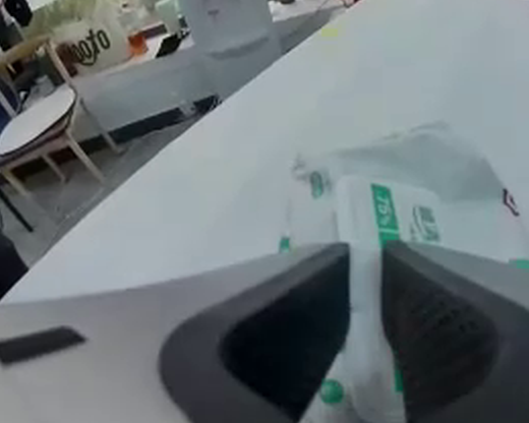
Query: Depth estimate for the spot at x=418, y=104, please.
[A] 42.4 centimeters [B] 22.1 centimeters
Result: [B] 22.1 centimeters
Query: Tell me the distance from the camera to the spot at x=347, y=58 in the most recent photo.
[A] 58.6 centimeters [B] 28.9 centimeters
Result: [B] 28.9 centimeters
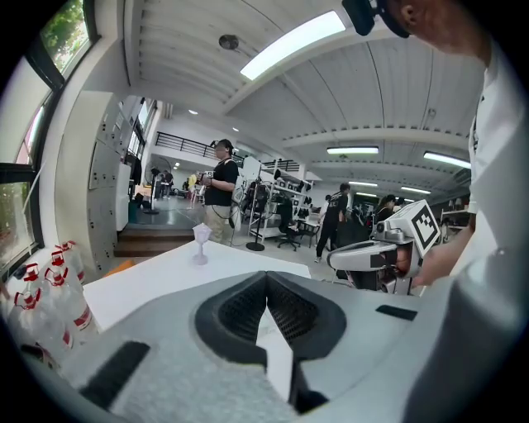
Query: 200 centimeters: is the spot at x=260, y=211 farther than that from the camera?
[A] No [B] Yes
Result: [B] Yes
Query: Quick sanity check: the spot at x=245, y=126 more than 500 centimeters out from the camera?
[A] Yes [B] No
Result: [B] No
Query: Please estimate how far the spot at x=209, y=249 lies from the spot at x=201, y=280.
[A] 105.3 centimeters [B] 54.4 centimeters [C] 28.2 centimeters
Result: [C] 28.2 centimeters
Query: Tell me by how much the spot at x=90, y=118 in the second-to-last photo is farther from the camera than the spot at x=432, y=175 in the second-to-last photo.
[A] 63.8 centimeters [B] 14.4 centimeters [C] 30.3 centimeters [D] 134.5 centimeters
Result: [D] 134.5 centimeters
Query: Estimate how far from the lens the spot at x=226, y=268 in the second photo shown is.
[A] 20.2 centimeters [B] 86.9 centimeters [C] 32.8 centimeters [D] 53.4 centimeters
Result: [D] 53.4 centimeters
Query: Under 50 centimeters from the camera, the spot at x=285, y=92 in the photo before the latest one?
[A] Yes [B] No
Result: [A] Yes
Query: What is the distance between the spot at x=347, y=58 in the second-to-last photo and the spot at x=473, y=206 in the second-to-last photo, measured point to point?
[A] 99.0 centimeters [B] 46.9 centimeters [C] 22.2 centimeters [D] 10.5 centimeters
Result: [C] 22.2 centimeters
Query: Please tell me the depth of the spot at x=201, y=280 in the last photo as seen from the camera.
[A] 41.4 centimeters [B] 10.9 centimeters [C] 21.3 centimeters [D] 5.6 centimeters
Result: [A] 41.4 centimeters
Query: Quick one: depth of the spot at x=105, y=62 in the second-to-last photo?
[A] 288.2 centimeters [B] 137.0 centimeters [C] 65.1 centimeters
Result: [B] 137.0 centimeters
